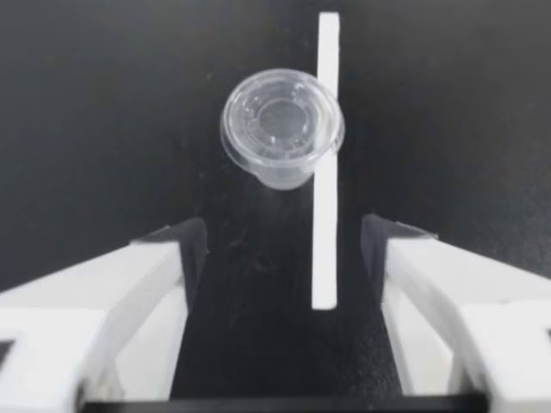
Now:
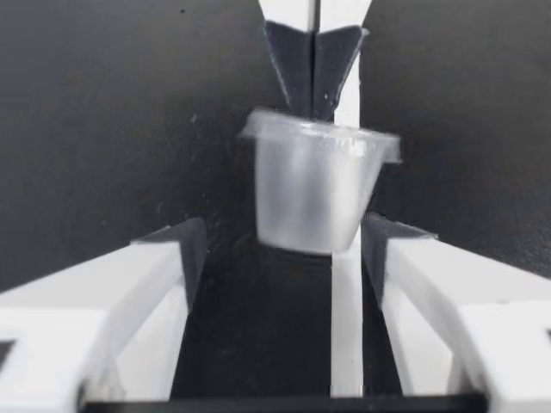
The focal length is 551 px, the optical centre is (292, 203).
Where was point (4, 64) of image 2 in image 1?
[59, 35]
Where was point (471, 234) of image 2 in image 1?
[417, 164]
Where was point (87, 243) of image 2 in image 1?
[133, 169]
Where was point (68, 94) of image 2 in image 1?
[111, 59]
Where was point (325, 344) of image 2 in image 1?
[309, 239]
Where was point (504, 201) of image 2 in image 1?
[444, 140]
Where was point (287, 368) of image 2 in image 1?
[282, 255]
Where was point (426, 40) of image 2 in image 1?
[391, 18]
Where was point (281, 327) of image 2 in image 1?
[278, 228]
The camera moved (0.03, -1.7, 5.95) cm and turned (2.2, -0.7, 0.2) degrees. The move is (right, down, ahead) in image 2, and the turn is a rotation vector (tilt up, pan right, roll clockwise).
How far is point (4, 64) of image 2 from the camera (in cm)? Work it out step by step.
Same point in image 1: (59, 35)
Lens distortion: small
With the camera's turn undone = (59, 35) rotated by (-2.2, 0.7, -0.2) degrees = (69, 59)
Disparity in x = 69 - 4 = 65 px
Pixels from centre = 69 - 292 = -223 px
Depth = (focal length × move right - pixels from centre × move ahead) / disparity = (551 × 0.03 - (-223) × 5.95) / 65 = (16.53 - (-1326.85)) / 65 = 1343.38 / 65 = 20.7 cm
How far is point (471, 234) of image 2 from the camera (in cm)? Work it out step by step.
Same point in image 1: (417, 164)
Lens distortion: small
With the camera's turn undone = (417, 164) rotated by (-2.2, 0.7, -0.2) degrees = (424, 185)
Disparity in y = 185 - 234 = -49 px
Pixels from centre = 185 - 203 = -18 px
Depth = (focal length × move down - pixels from centre × move ahead) / disparity = (551 × (-1.7) - (-18) × 5.95) / (-49) = (-936.7 - (-107.1)) / (-49) = -829.6 / (-49) = 16.9 cm
